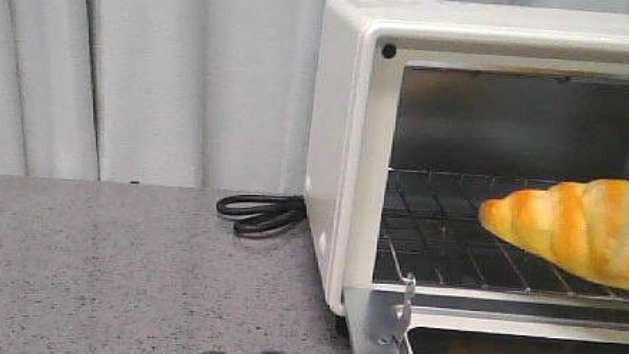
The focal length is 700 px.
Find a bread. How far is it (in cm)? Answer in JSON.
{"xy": [619, 235], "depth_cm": 37.7}
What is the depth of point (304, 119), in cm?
69.0
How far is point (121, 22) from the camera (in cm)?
65.8
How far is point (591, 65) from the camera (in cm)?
38.7
